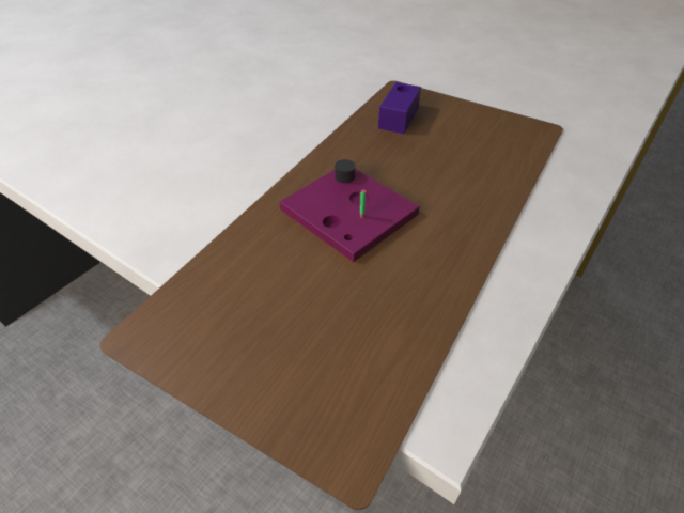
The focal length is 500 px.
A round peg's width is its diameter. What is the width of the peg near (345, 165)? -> 2 cm
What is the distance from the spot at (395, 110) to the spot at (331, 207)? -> 16 cm
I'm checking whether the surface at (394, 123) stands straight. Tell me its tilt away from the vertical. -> 0 deg
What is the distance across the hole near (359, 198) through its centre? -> 2 cm
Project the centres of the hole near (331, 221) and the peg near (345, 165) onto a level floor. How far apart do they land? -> 7 cm
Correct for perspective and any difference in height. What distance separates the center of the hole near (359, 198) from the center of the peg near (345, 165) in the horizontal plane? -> 3 cm
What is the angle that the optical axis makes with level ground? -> 46 deg
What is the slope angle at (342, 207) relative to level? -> 0 deg
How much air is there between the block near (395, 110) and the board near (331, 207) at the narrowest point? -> 9 cm
